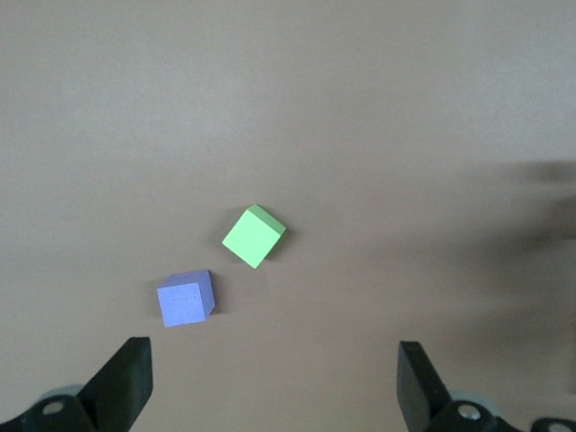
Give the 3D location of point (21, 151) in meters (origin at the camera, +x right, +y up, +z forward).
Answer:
(-0.408, 0.099, 0.646)

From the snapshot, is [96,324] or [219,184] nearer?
[219,184]

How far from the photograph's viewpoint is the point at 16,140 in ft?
2.111

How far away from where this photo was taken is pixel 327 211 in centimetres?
62.9

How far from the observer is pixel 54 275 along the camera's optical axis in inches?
26.78

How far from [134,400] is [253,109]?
516 mm

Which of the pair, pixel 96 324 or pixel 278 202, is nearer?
pixel 278 202

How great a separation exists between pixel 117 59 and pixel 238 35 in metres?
0.182

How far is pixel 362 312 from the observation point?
0.654 m

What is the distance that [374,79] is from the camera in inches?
23.19

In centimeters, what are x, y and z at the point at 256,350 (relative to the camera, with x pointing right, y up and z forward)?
(-5.0, -21.6, 67.9)

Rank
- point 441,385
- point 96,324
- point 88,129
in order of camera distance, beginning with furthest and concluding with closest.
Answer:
1. point 96,324
2. point 88,129
3. point 441,385

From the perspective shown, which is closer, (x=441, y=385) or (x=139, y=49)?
(x=441, y=385)

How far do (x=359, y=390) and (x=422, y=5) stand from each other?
1.937 feet

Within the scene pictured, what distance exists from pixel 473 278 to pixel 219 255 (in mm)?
391

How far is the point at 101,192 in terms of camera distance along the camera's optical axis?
649mm

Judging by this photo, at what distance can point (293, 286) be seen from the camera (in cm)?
65.5

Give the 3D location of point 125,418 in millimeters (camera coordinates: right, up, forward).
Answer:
(-50, -62, 131)

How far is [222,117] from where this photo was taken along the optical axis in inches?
24.20

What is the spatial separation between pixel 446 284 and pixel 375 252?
0.399ft

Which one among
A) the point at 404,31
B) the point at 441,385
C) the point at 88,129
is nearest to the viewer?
the point at 441,385

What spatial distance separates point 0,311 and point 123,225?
261mm

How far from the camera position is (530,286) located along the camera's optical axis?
628mm
